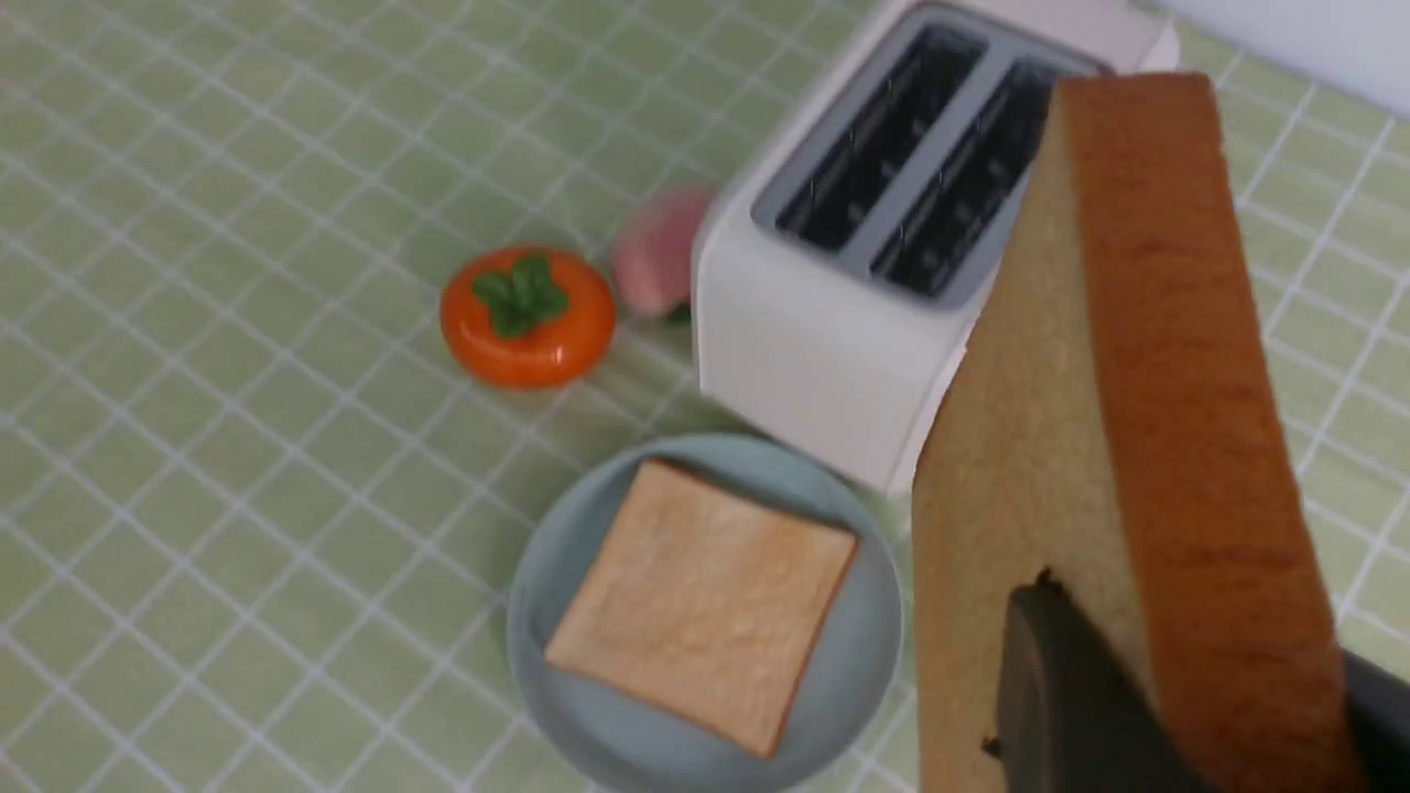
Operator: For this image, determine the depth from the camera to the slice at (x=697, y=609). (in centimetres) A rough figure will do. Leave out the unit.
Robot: 46
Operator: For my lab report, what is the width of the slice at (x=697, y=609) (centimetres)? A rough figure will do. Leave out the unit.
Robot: 11
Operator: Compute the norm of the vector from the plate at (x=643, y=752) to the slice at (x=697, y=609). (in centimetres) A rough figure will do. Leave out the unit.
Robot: 7
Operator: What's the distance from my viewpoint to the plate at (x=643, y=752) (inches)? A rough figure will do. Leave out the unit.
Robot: 18
